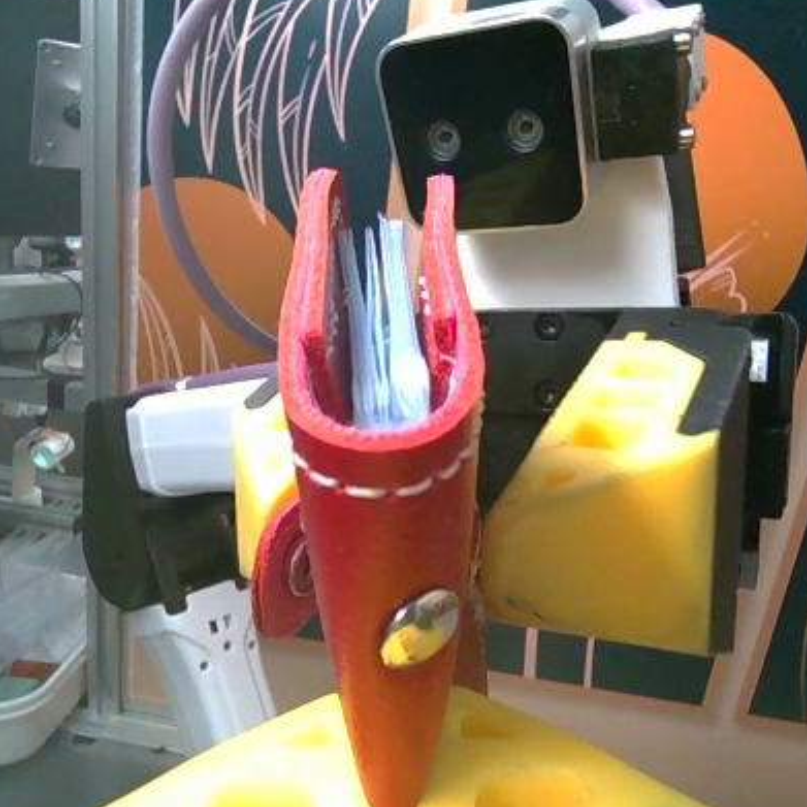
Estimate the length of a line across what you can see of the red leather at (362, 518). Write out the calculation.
True size ≈ 1.3 cm
Edge pixels: (302, 518), (473, 518)
Apparent size = 473 − 302 = 171 px
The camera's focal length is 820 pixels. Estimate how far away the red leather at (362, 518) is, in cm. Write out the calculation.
Depth = focal length × true size / apparent size = 820 × 1.3 / 171 = 6.2 cm
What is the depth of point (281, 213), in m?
0.675
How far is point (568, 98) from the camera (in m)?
0.164
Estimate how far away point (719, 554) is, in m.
0.123
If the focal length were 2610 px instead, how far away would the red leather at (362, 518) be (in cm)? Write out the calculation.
Depth = focal length × true size / apparent size = 2610 × 1.3 / 171 = 19.8 cm
